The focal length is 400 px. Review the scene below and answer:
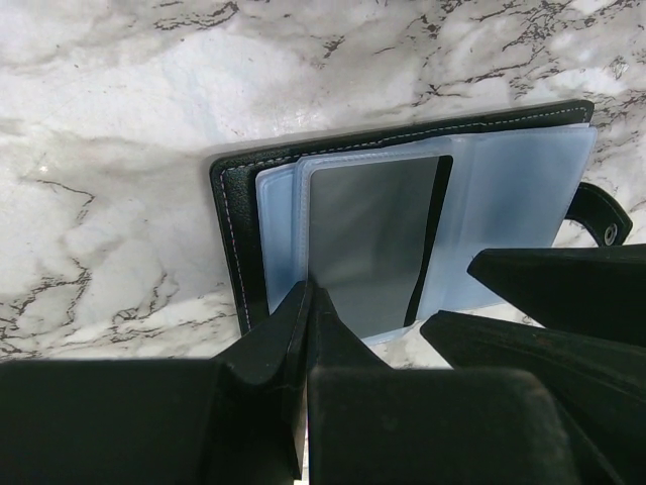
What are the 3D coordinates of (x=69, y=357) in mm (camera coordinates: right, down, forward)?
(-93, 40, 142)

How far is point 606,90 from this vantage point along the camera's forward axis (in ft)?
0.556

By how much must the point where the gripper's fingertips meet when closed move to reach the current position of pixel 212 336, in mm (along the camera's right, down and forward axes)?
(-40, 18, 13)

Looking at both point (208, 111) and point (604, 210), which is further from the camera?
point (604, 210)

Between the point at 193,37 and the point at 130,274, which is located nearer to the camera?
the point at 193,37

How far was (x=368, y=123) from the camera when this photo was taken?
0.445 feet

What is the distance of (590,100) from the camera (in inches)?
6.66

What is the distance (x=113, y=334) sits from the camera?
0.472ft

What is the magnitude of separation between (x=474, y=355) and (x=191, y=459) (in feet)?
0.367

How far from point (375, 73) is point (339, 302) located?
87 millimetres

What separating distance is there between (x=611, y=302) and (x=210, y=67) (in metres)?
0.150

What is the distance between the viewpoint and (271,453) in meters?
0.062

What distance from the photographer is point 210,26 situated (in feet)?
0.337

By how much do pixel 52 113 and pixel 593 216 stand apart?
0.704 ft

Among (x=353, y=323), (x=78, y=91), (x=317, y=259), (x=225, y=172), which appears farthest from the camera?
(x=353, y=323)

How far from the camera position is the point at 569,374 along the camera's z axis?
105mm

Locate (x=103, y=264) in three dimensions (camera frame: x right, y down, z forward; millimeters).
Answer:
(-72, 5, 127)

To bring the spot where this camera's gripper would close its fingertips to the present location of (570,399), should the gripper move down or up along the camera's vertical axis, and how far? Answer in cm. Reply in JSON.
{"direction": "down", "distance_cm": 2.3}

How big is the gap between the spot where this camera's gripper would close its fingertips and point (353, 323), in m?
0.034

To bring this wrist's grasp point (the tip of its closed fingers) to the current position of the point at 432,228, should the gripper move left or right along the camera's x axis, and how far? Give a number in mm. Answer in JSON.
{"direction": "right", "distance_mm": 49}

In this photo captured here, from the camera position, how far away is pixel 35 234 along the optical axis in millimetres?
115

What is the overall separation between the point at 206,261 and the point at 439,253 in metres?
0.096

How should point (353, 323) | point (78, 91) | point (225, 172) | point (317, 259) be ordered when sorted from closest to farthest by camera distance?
point (78, 91)
point (225, 172)
point (317, 259)
point (353, 323)

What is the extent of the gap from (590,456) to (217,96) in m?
0.145

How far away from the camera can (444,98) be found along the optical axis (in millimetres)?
141

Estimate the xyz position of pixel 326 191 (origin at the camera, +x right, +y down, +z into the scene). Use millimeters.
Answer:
(0, -19, 132)

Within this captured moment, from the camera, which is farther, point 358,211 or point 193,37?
point 358,211
